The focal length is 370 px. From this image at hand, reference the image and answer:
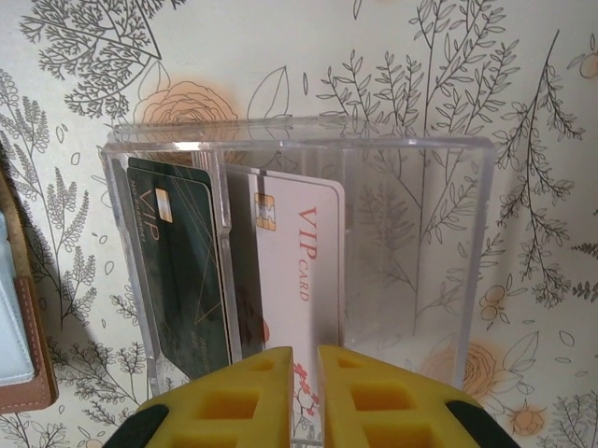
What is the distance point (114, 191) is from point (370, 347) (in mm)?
136

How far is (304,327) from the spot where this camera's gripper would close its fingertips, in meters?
0.020

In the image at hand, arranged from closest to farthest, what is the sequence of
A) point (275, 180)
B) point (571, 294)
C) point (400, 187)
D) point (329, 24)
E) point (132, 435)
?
point (132, 435) → point (275, 180) → point (329, 24) → point (400, 187) → point (571, 294)

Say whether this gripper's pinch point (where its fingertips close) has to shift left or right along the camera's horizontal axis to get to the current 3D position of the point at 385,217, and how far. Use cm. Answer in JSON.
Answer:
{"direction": "right", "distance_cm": 3.5}

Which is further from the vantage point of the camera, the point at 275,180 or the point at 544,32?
the point at 544,32

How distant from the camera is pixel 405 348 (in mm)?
180

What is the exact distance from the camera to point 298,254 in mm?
106

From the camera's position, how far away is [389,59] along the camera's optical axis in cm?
13.6

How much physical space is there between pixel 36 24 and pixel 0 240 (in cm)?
8.4

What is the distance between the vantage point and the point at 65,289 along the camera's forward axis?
161 millimetres

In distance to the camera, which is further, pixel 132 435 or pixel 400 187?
pixel 400 187

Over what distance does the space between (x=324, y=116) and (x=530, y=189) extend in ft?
0.309

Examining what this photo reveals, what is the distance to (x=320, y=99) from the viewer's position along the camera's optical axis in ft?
0.459

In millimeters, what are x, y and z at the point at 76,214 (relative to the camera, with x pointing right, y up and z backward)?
(-94, 4, -150)

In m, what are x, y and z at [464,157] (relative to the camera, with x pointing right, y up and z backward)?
(0.067, 0.027, -0.149)

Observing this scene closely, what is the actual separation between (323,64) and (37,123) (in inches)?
4.39

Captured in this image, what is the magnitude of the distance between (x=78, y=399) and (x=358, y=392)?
6.89 inches

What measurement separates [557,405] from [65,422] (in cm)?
26.1

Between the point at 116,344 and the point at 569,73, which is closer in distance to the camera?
the point at 569,73

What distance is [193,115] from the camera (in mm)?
140

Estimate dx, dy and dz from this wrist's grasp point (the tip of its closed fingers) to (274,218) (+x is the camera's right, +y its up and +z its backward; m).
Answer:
(-0.009, 0.037, -0.016)

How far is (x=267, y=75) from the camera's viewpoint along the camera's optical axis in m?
0.136

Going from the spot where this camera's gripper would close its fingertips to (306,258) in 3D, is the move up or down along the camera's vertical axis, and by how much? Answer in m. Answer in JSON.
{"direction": "up", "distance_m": 0.026}

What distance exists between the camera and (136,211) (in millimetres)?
138

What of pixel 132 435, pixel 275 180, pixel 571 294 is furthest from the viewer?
pixel 571 294

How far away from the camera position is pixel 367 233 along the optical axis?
0.521ft

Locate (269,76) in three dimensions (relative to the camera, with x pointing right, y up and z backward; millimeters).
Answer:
(-12, 55, -136)
